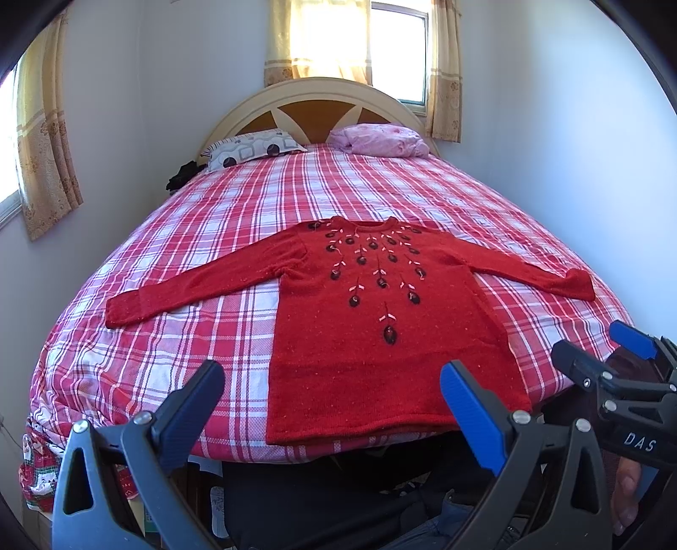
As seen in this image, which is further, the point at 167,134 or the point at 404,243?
the point at 167,134

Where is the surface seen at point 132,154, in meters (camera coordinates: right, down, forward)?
(-1.533, -1.035, 1.354)

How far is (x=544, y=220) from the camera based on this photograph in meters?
1.383

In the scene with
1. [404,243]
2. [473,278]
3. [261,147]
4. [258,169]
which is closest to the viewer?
[473,278]

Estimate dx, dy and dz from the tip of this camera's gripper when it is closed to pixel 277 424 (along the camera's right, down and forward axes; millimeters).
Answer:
(-61, 121, 134)

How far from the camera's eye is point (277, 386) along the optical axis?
30.2cm

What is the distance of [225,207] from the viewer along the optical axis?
2.599ft

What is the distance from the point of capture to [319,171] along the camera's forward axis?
1084mm

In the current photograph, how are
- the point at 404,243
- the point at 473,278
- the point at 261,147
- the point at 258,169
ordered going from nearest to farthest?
the point at 473,278, the point at 404,243, the point at 258,169, the point at 261,147

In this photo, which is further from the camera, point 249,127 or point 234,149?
point 249,127

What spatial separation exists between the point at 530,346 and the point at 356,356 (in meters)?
0.301

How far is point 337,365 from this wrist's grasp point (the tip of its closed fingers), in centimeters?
20.8

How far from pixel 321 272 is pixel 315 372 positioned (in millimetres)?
217

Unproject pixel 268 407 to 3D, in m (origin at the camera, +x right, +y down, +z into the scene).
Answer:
(-0.075, 0.142, 0.281)

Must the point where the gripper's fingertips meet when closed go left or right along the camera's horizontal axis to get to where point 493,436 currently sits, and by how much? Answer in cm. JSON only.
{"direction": "right", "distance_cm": 5.2}

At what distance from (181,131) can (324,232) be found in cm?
187.1

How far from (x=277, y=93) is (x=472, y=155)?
1712mm

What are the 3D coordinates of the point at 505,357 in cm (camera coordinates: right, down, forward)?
(26.4, 10.4, 31.6)

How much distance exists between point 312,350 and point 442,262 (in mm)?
325

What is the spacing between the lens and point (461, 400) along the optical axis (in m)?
0.087

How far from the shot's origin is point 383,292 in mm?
438

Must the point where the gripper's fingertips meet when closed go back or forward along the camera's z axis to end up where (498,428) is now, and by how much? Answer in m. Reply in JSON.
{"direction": "back", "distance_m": 0.071}

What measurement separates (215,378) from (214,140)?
6.842 feet

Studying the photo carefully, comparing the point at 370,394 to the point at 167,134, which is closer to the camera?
the point at 370,394

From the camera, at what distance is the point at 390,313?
1.306 ft

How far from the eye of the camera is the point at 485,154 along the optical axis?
183.0cm

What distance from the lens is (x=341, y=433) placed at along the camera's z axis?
0.255 metres
